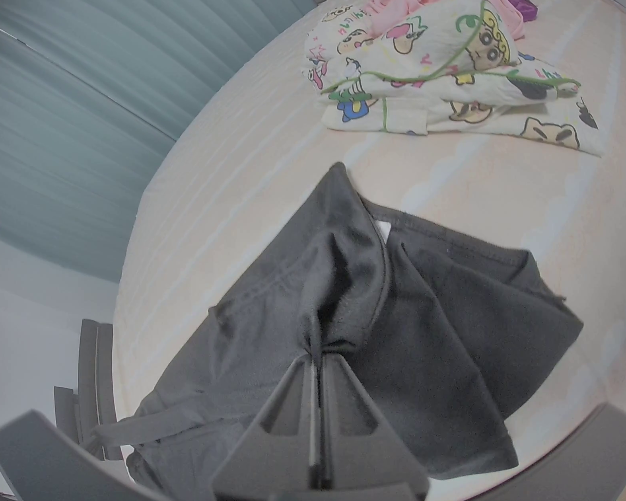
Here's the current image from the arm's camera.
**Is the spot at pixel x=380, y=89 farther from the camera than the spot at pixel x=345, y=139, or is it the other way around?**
the spot at pixel x=345, y=139

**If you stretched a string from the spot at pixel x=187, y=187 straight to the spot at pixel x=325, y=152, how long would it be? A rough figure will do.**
roughly 37 cm

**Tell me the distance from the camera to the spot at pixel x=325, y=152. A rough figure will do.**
roughly 20 cm

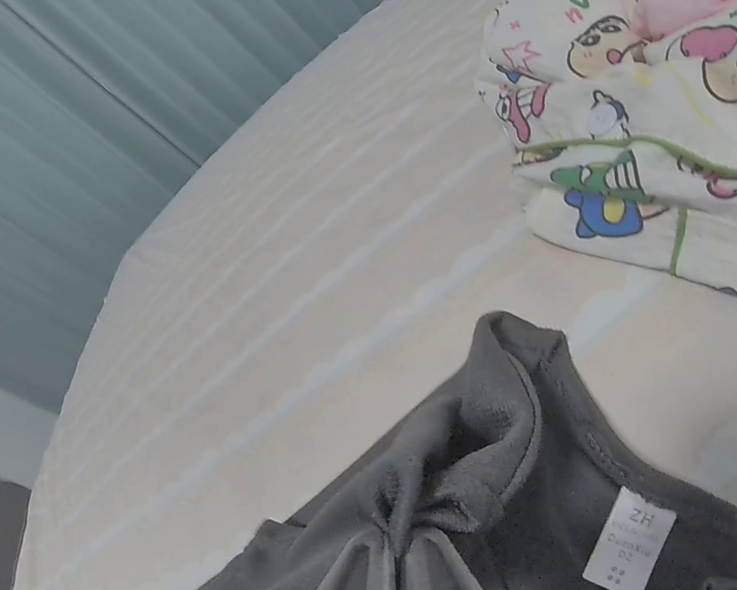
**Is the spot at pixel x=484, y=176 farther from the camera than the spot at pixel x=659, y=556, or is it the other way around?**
the spot at pixel x=484, y=176

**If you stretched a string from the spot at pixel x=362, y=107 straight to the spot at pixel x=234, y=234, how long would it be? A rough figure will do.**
roughly 23 cm

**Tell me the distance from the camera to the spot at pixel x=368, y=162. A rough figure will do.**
roughly 38 cm

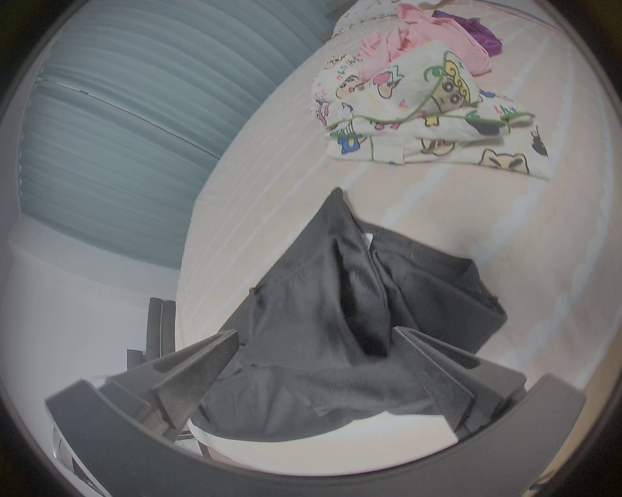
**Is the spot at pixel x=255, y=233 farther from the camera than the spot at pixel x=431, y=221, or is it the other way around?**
the spot at pixel x=255, y=233

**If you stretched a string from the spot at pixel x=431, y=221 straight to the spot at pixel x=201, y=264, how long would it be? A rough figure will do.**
roughly 60 cm

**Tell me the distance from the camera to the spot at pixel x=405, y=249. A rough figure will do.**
roughly 13 cm

